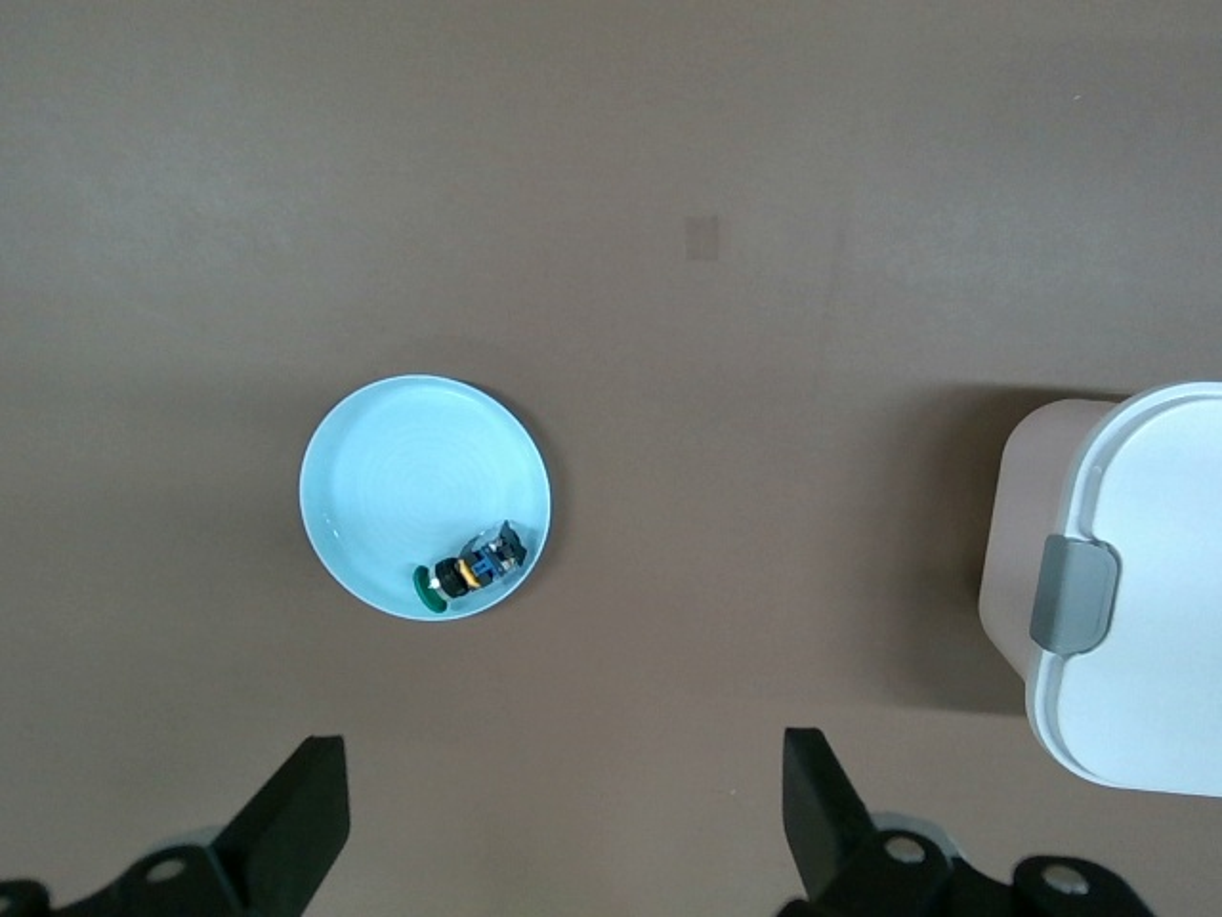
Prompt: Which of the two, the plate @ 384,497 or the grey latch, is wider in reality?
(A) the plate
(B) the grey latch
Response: A

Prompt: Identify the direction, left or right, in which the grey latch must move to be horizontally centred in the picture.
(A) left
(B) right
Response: A

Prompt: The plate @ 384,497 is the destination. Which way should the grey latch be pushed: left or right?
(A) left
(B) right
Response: A

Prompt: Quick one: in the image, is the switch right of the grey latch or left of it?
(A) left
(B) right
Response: A

